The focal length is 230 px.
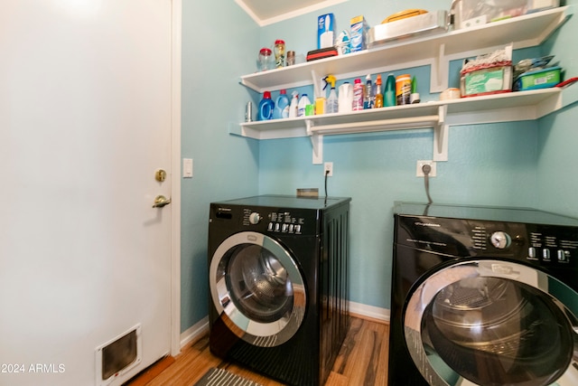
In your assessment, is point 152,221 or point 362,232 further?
point 362,232

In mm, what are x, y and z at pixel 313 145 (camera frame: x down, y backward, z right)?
(-381, -1864, 198)

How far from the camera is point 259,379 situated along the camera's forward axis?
1221 mm

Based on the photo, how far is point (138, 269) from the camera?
119 centimetres

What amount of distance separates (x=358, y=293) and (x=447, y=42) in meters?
1.74

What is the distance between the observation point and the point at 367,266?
1771mm

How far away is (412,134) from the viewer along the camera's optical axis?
1613 mm

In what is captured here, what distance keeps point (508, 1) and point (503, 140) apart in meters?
0.72

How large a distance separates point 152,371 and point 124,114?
4.36ft

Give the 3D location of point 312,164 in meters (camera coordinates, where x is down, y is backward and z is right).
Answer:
(-0.24, -1.93, 0.20)

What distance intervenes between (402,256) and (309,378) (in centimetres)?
72

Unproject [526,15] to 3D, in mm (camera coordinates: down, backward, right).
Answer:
(-854, -1129, 1144)

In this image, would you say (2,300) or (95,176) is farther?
(95,176)

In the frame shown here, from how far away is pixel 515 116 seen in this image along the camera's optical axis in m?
1.37

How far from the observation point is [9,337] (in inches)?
32.1

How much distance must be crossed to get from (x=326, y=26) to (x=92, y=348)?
2.27 m

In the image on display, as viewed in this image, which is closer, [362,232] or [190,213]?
[190,213]

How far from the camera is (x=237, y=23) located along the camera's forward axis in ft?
5.82

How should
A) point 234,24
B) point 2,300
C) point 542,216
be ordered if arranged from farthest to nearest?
point 234,24 → point 542,216 → point 2,300

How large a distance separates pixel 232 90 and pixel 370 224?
1.45m

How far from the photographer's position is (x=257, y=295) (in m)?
1.29

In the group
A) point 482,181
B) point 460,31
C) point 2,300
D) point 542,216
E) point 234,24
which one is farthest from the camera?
point 234,24

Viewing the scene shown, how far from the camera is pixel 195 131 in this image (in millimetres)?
1468
